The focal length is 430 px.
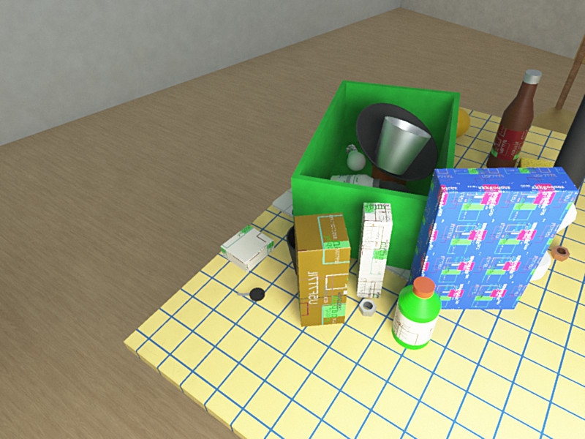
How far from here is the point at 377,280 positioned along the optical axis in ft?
2.34

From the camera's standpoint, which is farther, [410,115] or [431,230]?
[410,115]

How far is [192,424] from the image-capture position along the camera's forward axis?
144.9 centimetres

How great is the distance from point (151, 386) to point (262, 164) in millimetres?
1388

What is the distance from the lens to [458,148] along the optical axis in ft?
3.50

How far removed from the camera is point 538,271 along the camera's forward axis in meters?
0.74

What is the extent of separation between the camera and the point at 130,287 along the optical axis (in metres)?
1.89

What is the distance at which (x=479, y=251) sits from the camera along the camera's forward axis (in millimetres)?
623

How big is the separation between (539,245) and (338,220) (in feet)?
0.95

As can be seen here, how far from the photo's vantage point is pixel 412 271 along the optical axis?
0.73 meters

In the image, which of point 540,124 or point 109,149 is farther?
point 109,149

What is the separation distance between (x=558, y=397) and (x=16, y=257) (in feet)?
7.33

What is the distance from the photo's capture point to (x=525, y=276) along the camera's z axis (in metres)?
0.66

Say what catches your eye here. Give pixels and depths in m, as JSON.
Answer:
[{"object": "key", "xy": [254, 294], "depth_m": 0.760}, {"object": "box", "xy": [247, 248], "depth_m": 0.808}, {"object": "bulb", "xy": [355, 158], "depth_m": 0.976}, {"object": "nut", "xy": [562, 254], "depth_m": 0.801}]

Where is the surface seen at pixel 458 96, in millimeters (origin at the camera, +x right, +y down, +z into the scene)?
(354, -263, 908)

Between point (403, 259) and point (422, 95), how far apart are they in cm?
39.3

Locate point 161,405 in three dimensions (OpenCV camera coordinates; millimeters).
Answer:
(-463, 656, 1498)

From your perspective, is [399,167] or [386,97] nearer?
[399,167]
